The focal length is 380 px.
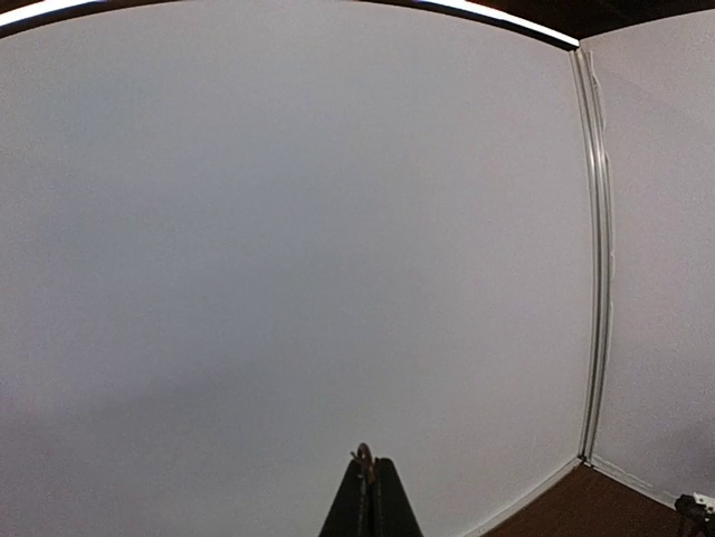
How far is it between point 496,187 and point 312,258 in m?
0.31

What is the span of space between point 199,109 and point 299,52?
0.14 meters

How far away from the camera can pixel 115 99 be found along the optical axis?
311 millimetres

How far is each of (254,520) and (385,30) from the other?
0.70 m

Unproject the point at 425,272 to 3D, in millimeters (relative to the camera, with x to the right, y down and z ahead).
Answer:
(79, -10, 508)

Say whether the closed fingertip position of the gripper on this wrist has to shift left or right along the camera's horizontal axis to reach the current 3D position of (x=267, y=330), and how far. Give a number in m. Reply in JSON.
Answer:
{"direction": "left", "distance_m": 0.116}

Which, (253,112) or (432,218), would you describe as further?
(432,218)

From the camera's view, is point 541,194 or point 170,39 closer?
point 170,39

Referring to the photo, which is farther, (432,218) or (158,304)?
(432,218)

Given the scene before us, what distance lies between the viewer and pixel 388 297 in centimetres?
48.8

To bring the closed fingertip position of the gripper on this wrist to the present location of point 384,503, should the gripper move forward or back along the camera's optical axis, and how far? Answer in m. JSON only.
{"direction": "back", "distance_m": 0.025}

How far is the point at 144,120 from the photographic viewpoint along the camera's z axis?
331mm

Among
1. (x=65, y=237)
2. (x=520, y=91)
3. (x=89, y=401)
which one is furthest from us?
(x=520, y=91)

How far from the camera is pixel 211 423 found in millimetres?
406

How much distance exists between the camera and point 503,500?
0.67 metres

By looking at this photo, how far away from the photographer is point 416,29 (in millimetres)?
451

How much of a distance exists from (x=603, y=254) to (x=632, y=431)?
412mm

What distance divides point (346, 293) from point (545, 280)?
38.4 centimetres

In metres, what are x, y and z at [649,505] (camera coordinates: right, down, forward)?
(0.600, 0.477, 0.542)

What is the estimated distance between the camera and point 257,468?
43.7 cm

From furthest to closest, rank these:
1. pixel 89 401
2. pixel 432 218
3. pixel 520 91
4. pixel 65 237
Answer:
pixel 520 91 > pixel 432 218 > pixel 89 401 > pixel 65 237

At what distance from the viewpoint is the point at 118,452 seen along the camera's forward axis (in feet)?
1.17

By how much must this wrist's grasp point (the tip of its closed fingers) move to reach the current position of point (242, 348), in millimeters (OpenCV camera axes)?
(-144, 26, 322)

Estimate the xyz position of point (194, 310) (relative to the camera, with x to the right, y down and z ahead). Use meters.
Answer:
(-0.189, 0.034, 0.385)

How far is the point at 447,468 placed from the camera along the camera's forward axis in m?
0.58

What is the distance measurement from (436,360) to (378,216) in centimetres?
22.7

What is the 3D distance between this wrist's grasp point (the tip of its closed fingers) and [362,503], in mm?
16
